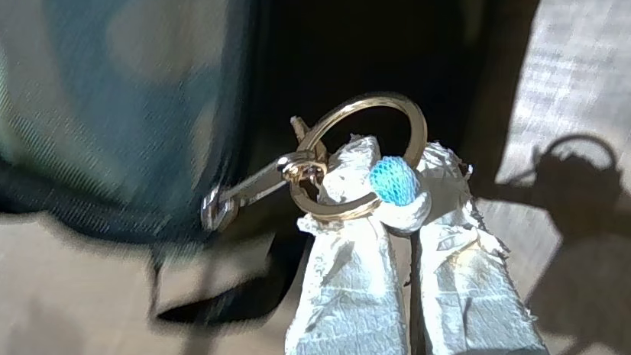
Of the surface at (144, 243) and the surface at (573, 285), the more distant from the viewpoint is the surface at (573, 285).
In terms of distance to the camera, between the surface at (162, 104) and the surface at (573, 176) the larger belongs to the surface at (573, 176).
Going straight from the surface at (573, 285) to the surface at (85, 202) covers 0.217 m.
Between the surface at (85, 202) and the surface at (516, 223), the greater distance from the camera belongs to the surface at (516, 223).
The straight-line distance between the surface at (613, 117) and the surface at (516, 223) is 0.068 m.
